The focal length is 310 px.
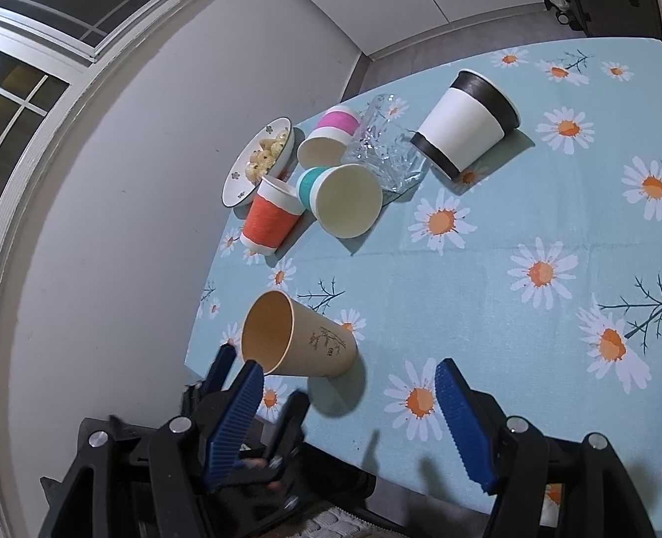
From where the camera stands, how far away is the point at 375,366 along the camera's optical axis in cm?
25.2

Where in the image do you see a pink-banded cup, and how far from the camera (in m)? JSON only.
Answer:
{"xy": [329, 134], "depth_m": 0.331}

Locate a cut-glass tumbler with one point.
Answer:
(381,144)

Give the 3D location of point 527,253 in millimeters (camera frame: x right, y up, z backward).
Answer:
(148, 14, -196)

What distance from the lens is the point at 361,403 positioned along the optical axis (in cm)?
24.7

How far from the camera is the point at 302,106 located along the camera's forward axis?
1.101m

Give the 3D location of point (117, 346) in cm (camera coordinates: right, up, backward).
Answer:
(-57.2, -19.2, -64.2)

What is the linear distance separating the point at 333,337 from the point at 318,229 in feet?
0.553

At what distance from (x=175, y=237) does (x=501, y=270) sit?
2.645 ft

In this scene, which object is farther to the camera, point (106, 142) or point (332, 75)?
point (332, 75)

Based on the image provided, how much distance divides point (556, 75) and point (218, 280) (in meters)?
0.602

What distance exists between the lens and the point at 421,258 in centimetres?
26.3

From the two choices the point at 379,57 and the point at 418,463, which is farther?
the point at 379,57

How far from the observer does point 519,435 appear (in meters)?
0.061

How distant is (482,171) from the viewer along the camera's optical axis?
0.249 m

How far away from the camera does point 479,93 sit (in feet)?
0.661

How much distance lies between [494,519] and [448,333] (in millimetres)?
191

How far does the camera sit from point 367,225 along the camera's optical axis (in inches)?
12.48

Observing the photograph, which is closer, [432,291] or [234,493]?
[234,493]
